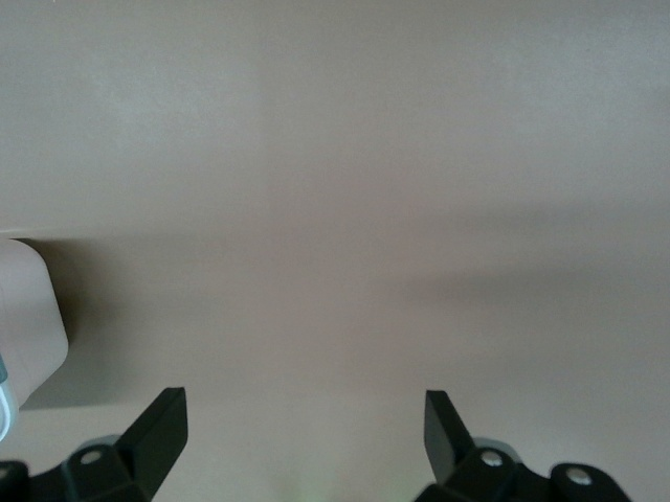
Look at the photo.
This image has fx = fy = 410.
Question: What is the distance between the surface at [175, 443] and the surface at [567, 165], measured point to point, in cm?
Answer: Roughly 52.2 centimeters

Question: What is the distance between the surface at [344, 106] and the surface at [40, 172], measured point to point, in cm?
Answer: Roughly 39.3 centimeters

Question: What is the distance between the surface at [648, 109] and the surface at [476, 89], measured point to point, in cm?
Answer: Roughly 20.6 centimeters

